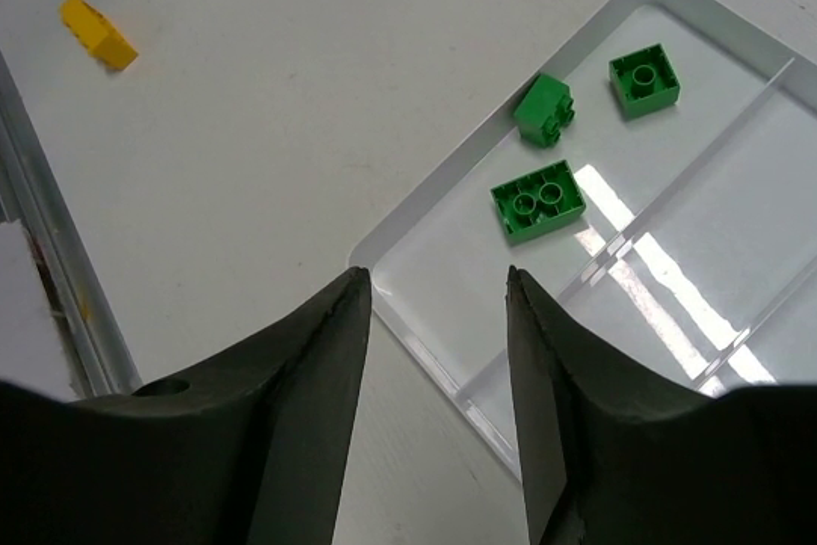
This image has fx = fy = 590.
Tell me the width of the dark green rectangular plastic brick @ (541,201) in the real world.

47 mm

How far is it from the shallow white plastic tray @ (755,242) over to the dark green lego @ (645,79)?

114 mm

